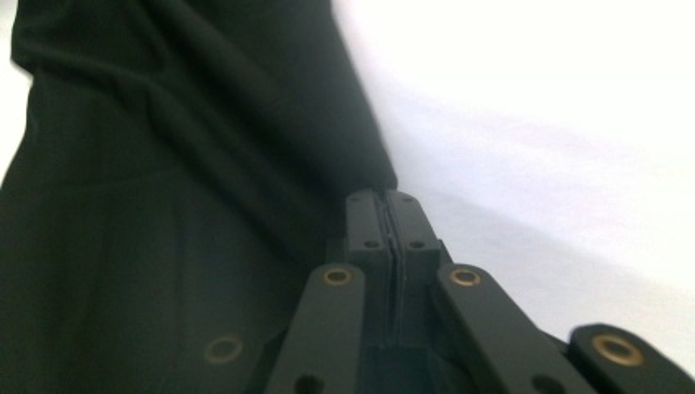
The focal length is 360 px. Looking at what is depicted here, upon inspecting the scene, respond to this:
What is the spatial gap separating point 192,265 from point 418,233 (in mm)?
118

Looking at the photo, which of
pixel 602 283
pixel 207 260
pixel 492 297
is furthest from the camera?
pixel 207 260

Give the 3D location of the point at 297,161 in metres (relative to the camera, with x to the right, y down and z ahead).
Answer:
(-0.023, -0.016, 0.169)

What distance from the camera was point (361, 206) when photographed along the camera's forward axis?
0.320 ft

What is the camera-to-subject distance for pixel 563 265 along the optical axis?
5.40 inches

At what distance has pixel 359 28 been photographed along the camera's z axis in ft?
0.657

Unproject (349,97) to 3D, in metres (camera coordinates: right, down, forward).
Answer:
(0.002, -0.049, 0.178)

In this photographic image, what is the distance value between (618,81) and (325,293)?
7.27 inches

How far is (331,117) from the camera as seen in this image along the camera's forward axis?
0.570 feet

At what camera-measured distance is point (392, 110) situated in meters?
0.176

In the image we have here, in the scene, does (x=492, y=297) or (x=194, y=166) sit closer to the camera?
(x=492, y=297)

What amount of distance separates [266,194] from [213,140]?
42 mm

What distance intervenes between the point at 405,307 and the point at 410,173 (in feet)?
0.297

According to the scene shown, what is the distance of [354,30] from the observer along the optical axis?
200mm

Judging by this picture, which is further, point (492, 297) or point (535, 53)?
point (535, 53)

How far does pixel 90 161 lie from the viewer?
18.5 cm

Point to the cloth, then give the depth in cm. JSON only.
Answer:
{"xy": [164, 204], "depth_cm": 17.5}

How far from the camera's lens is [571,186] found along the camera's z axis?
0.494 ft
